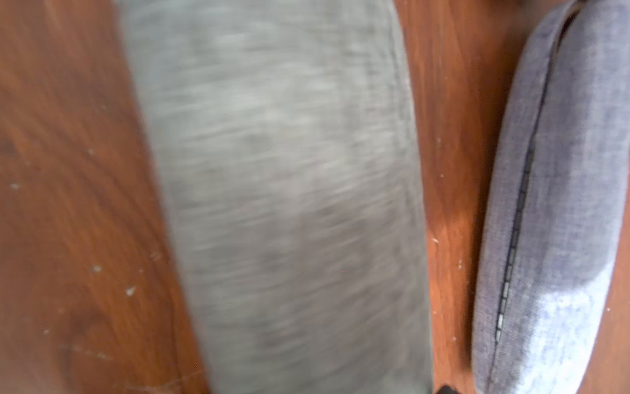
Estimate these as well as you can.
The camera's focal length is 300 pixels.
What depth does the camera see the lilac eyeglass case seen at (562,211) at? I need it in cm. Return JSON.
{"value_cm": 9.4}
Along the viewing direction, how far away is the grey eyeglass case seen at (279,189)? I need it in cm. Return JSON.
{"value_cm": 6.5}
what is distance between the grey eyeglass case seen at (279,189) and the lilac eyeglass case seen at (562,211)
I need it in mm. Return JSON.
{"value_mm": 93}
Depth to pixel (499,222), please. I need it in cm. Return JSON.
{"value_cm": 11.1}
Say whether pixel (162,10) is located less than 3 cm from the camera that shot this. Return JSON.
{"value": false}
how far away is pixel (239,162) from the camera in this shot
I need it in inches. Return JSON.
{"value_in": 2.5}
